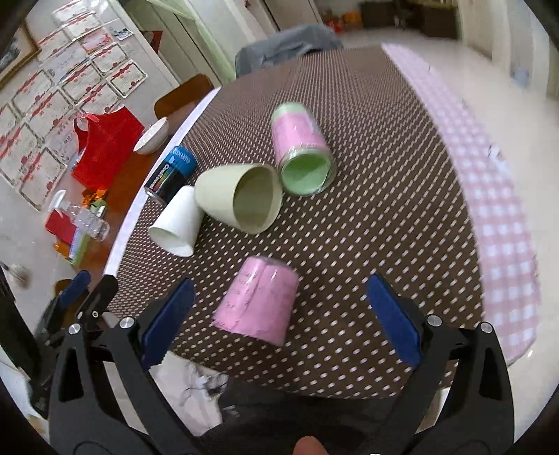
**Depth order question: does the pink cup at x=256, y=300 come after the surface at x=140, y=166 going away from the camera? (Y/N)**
N

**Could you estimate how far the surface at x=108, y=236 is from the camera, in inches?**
It's about 19.1 inches away.

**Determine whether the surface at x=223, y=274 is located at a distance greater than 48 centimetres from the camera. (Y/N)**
N

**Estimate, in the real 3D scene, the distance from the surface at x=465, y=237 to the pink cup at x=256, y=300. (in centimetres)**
That's roughly 21.2 centimetres.

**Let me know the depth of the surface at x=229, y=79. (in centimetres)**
I'd estimate 210.8 centimetres.

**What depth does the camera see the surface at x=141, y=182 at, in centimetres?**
54.3 centimetres or so.

